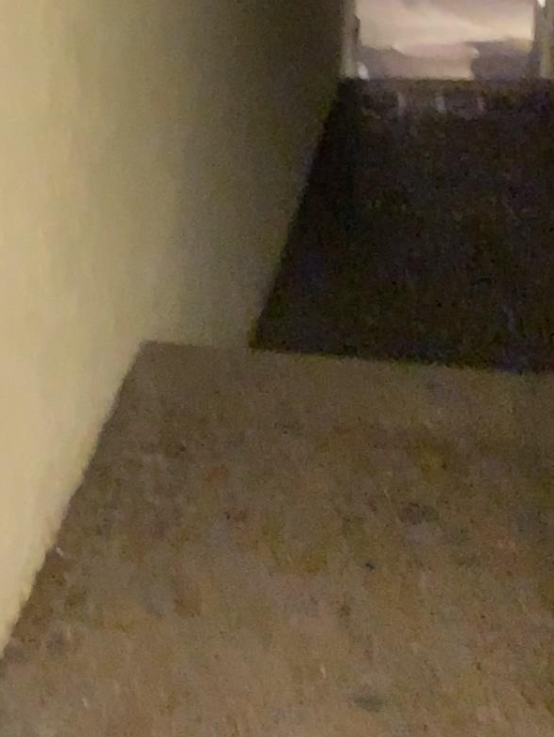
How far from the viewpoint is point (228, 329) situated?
4.89 metres

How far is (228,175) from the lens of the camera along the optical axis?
191 inches

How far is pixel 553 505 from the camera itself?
3144mm

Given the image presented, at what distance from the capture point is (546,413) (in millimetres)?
3487

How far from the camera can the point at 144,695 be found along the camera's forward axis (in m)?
2.63

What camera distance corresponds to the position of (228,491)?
3177 millimetres

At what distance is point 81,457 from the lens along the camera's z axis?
3.25 metres

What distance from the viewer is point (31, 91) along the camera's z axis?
8.98 feet
